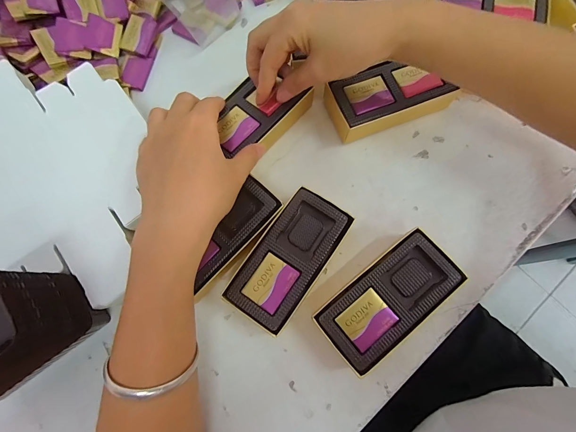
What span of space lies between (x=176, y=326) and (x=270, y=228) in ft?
0.33

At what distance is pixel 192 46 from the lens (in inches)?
12.39

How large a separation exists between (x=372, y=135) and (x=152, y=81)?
0.24m

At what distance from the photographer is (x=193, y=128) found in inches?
7.62

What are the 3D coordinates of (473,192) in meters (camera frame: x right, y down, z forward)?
(0.178, -0.022, 0.268)

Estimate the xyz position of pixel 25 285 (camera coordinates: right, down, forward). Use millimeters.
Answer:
(-177, 47, 189)

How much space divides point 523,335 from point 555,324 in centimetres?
11.2

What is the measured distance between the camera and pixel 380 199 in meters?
0.27

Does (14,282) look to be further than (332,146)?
No

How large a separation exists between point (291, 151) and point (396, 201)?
11.4cm

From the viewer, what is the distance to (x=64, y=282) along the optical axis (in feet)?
0.73

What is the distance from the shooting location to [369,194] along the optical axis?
27.2 cm

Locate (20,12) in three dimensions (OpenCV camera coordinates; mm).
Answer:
(-275, -209, 288)

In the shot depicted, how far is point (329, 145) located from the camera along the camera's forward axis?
0.932ft

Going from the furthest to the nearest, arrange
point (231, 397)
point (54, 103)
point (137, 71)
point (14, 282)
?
point (137, 71)
point (54, 103)
point (231, 397)
point (14, 282)

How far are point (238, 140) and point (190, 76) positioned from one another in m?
0.12

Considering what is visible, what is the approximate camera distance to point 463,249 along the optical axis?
0.845 ft

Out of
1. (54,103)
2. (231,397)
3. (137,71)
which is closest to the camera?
(231,397)

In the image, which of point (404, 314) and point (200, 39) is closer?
point (404, 314)

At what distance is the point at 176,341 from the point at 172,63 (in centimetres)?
28.7

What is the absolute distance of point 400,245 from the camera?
9.01 inches

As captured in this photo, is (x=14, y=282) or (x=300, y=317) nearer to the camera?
(x=14, y=282)

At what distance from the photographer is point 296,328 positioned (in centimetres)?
24.3
